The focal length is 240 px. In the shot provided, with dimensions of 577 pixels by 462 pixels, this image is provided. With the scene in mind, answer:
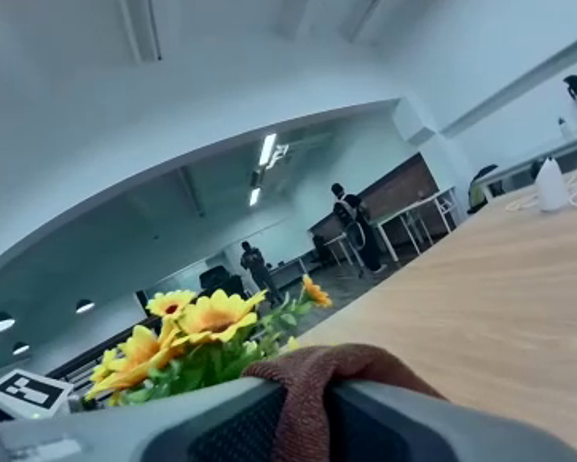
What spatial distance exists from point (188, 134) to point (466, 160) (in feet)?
10.659

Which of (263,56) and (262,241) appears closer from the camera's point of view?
(263,56)

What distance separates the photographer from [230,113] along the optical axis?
2.200 m

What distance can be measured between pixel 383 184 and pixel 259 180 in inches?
104.74

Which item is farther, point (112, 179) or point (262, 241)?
point (262, 241)

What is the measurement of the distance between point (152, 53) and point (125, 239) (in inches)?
160.30

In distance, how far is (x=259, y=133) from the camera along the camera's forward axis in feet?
7.653

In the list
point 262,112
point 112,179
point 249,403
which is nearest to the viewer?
point 249,403

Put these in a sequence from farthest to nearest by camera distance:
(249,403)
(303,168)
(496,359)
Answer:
(303,168) > (496,359) > (249,403)

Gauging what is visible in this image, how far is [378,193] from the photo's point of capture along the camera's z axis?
434.3 cm

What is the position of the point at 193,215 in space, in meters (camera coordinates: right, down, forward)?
(-2.169, -0.365, 5.374)

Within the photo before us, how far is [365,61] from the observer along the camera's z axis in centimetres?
280.5

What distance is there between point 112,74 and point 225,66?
1.182 m

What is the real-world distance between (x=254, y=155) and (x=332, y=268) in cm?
302.6

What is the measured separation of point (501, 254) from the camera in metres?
0.340

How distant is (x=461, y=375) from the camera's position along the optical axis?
0.165m

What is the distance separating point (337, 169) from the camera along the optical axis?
16.851ft

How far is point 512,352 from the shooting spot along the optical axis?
0.148 metres

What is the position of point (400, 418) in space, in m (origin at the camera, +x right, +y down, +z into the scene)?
(0.040, 0.067, 0.066)

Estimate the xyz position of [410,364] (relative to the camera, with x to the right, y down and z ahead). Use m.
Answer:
(0.136, 0.148, 0.225)

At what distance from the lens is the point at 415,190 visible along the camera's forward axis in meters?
3.559

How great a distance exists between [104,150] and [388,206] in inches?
166.33

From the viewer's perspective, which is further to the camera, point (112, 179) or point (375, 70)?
point (375, 70)
